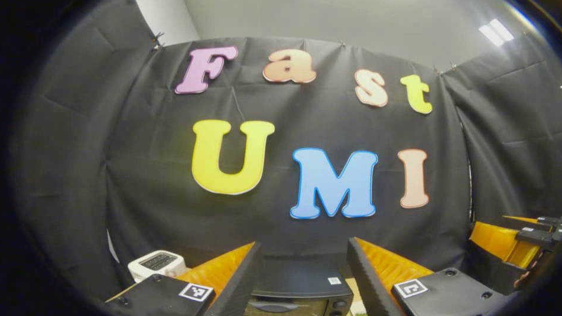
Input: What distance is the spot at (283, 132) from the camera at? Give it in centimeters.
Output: 77.3 cm
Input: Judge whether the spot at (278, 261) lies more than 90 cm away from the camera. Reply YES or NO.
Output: NO
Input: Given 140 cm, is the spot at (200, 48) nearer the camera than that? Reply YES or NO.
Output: YES
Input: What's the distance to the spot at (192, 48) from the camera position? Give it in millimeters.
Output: 853 mm
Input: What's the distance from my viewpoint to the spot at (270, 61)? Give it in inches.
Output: 32.9 in
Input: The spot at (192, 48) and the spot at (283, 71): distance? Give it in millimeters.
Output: 607 mm
